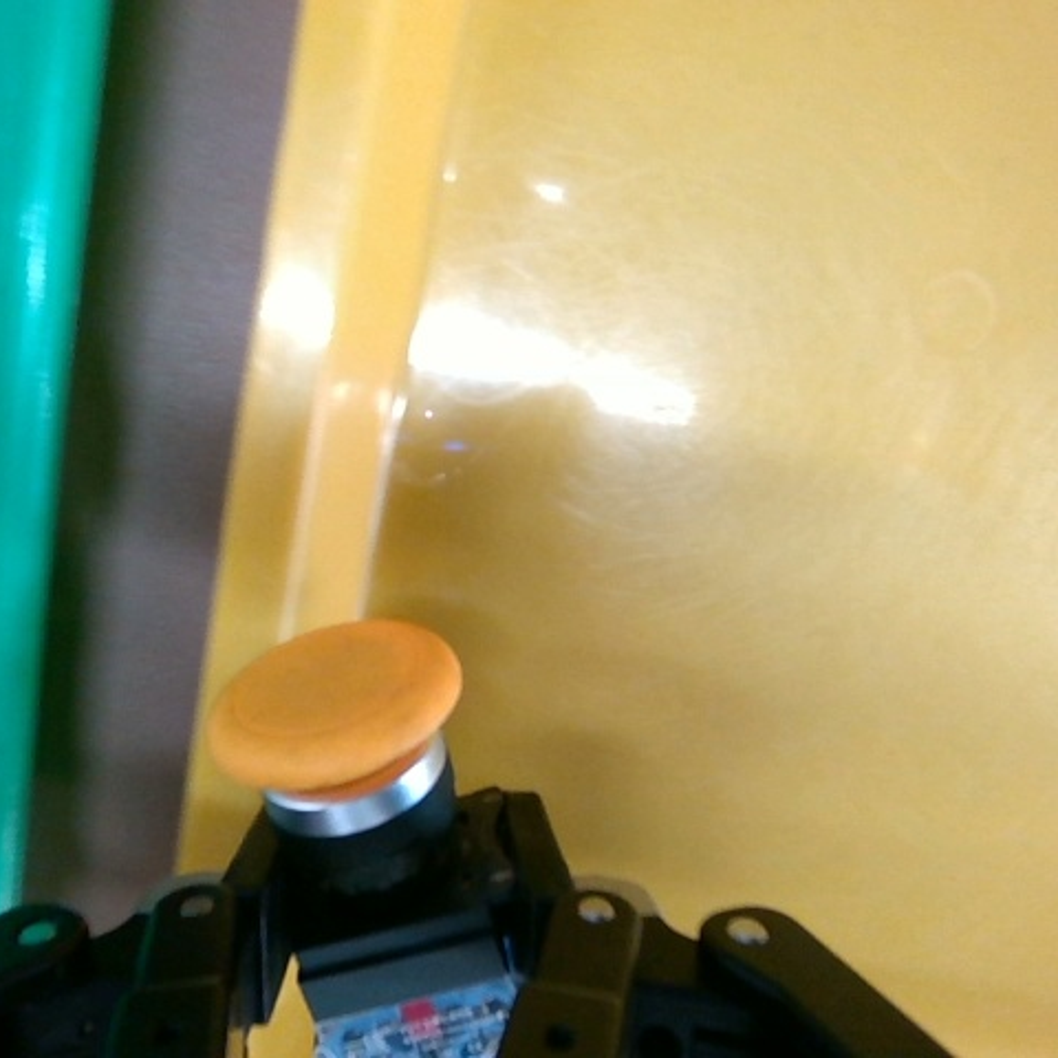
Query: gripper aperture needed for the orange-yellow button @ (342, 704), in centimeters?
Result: Best guess: 3.7 cm.
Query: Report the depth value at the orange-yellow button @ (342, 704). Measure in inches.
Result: Maybe 5.1 in.
